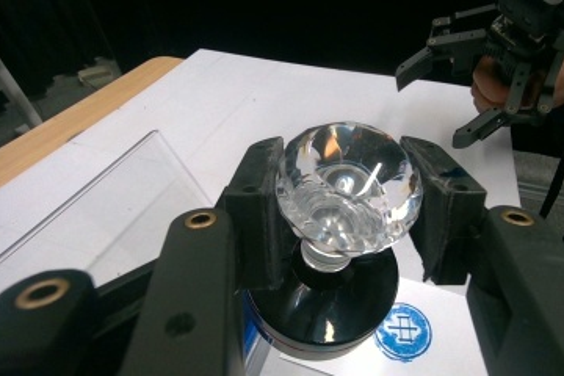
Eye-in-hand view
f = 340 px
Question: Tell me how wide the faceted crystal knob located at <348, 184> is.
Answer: 1.5 inches.

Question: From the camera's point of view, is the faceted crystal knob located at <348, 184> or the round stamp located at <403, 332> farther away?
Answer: The round stamp.

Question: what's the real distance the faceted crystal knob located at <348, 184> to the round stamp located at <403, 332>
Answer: 7.1 inches.

